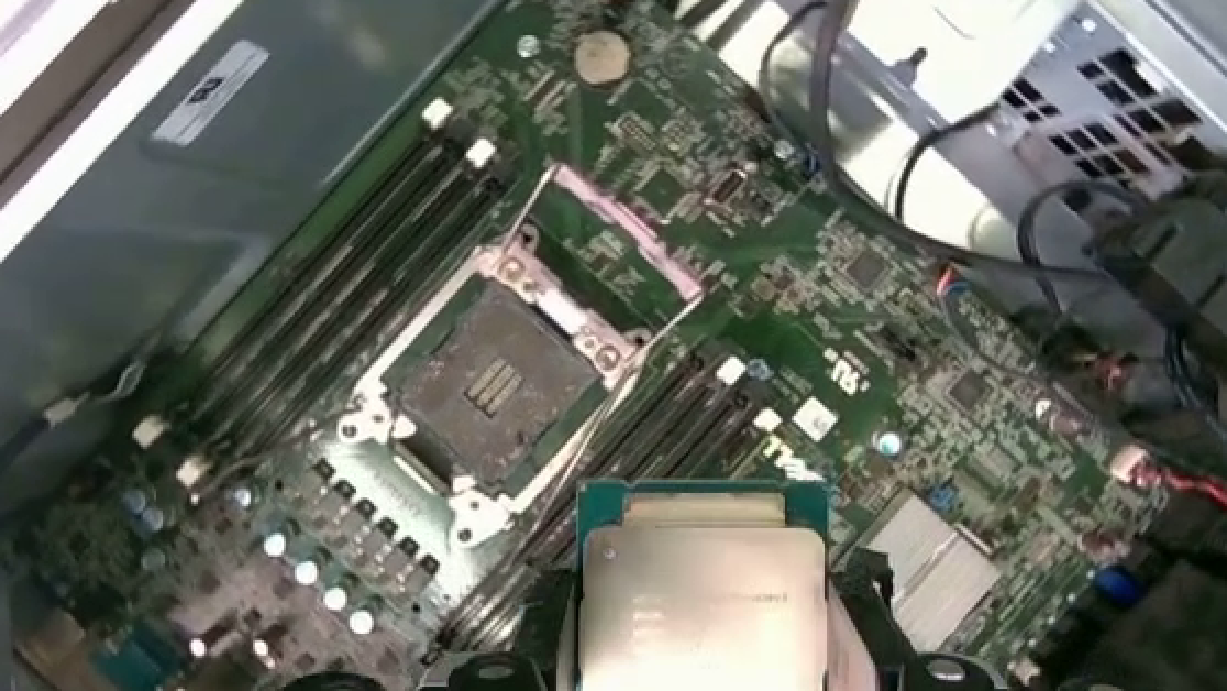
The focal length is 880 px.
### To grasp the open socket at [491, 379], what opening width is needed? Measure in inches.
About 3.0 inches, judging by the image.

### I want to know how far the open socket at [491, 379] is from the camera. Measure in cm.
Depth: 31.4 centimeters.

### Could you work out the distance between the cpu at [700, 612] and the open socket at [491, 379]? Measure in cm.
It comes to 17.8 centimeters.

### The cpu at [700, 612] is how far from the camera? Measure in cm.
Roughly 15.0 centimeters from the viewpoint.

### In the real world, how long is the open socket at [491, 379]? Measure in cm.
12.0 centimeters.

